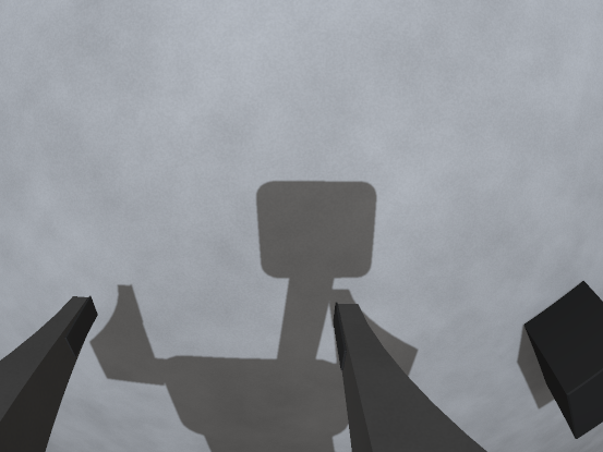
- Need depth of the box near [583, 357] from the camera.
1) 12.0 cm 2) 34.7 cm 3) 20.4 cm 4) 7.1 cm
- 1
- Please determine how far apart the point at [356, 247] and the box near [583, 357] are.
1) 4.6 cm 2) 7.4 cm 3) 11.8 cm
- 3
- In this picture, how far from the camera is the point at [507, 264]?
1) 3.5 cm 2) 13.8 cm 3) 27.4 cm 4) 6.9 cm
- 2
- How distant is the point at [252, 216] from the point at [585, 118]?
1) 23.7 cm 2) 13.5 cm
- 2
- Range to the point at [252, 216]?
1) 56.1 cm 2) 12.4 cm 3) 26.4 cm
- 2
